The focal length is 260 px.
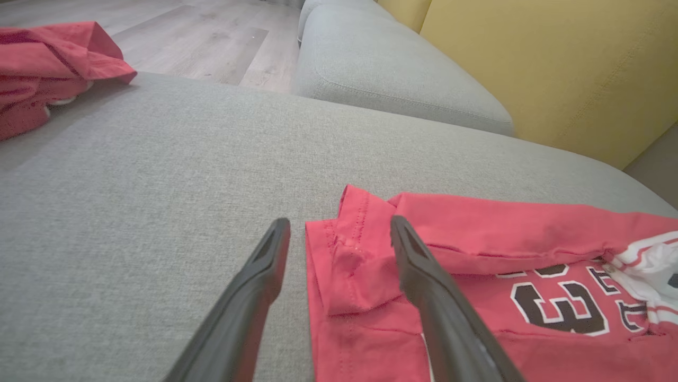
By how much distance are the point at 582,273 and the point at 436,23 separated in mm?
1409

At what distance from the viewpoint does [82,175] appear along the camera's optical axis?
0.588 ft

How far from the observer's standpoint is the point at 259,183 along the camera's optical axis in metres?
0.208

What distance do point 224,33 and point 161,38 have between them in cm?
43.2

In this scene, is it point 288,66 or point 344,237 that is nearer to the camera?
point 344,237

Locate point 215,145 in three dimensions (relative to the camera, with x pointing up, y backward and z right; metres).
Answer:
(0.052, -0.233, -0.112)

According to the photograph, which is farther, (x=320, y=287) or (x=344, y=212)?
(x=344, y=212)

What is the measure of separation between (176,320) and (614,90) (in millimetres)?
849

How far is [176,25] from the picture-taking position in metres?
1.654

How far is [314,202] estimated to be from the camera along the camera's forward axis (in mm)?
205

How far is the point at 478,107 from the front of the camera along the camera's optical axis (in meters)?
0.644

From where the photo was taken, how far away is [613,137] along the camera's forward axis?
60.2 cm

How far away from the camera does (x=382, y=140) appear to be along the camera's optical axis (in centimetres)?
30.5

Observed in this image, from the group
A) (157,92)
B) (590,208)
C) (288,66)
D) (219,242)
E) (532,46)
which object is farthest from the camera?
(288,66)

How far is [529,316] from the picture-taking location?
16.4 centimetres

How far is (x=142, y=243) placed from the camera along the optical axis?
6.04 inches

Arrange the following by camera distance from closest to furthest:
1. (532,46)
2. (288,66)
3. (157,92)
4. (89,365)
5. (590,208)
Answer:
1. (89,365)
2. (590,208)
3. (157,92)
4. (532,46)
5. (288,66)

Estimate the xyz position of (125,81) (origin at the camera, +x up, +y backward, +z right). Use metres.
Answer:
(0.140, -0.288, -0.248)

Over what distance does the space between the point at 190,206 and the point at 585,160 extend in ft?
2.052

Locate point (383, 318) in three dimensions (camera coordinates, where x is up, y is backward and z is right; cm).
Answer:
(-6.2, -13.9, 2.4)

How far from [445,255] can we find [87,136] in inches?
11.70

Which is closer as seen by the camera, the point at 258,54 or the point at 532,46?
the point at 532,46

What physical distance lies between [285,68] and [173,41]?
65.4 centimetres
